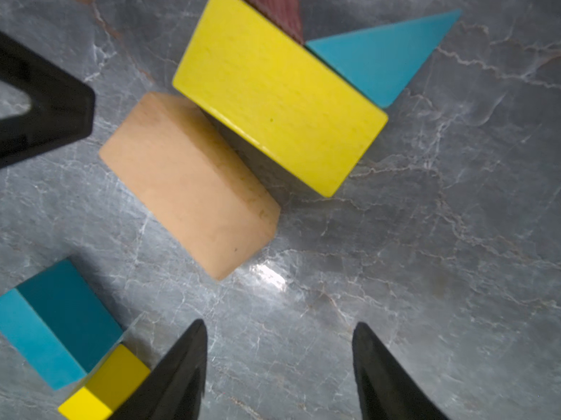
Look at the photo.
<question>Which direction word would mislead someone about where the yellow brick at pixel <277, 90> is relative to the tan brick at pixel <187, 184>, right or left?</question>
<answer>Left</answer>
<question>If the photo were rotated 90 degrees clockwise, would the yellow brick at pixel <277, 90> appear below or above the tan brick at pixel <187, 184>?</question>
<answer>Below</answer>
